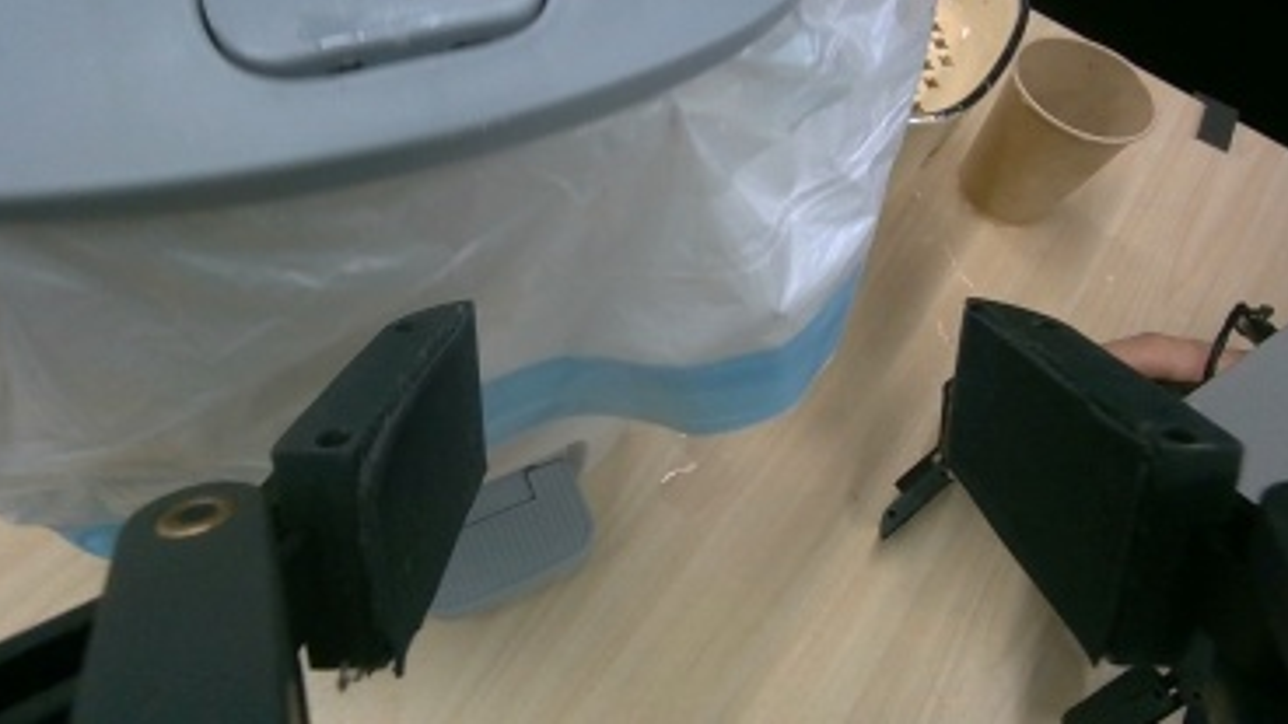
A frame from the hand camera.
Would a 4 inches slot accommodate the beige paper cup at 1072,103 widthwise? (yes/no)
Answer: yes
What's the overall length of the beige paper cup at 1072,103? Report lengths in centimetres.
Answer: ~9.5 centimetres
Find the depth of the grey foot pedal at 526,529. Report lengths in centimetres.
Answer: ~27.5 centimetres
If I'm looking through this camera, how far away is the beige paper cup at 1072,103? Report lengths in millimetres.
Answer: ~402 millimetres
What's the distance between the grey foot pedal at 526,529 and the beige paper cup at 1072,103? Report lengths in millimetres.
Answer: ~355 millimetres
